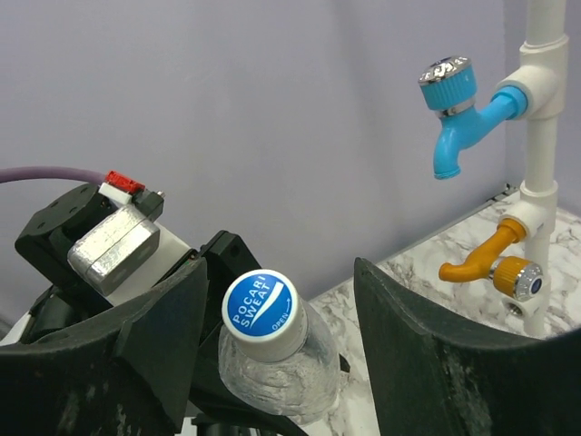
Input: If you cut the photo vertically between the blue tap @ 449,113 and the white pipe @ 542,173, would the white pipe @ 542,173 be on the right-hand piece?
Output: Yes.
Input: Which side should I shove the blue tap @ 449,113 from, right or left, so it slides out of the frame across the closer side edge?
Output: Left.
Input: On which side of the white pipe @ 542,173, right or left as the camera sees it, should a brace go so it doesn't tip when the gripper pulls it sideways?
Output: Left.
Input: In a left-right mirrored copy of this photo, which side shows the orange tap @ 490,263, left or right?
Output: Left.
Input: If someone blew on the orange tap @ 490,263 from the side facing away from the middle of the photo, which way would it drift in the image, left or right?
Output: Left.
